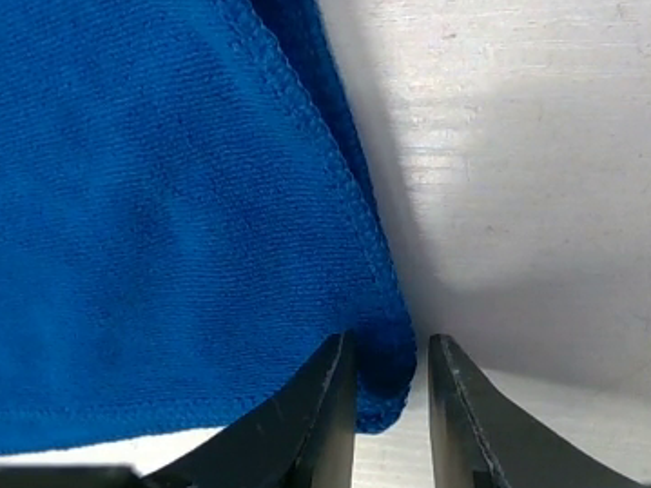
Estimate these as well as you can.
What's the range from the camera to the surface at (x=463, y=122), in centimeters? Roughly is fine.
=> 12
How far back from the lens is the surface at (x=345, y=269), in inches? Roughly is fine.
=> 6
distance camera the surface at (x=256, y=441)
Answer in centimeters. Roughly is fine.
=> 9
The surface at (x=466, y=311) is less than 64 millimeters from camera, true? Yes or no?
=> no
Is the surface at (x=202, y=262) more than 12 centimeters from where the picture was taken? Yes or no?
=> yes
